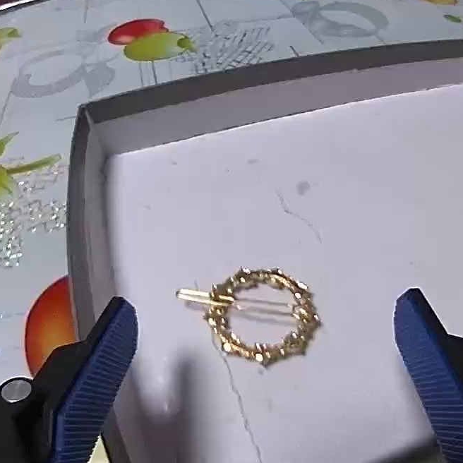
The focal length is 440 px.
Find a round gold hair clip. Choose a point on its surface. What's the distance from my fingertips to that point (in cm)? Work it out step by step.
Where the fingertips would meet: pixel (267, 303), depth ≈ 13.1 cm
Round gold hair clip: pixel (218, 302), depth ≈ 16.2 cm
Forward = object depth - fingertip depth = 16.2 - 13.1 = 3.1 cm
Right of the fingertips ≈ -1.9 cm
Down from the fingertips ≈ 0.8 cm
Distance = √(forward² + right² + down²) = √(3.1² + (-1.9)² + 0.8²) = 3.7 cm
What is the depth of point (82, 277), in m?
0.140
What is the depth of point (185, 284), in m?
0.171
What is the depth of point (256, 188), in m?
0.210
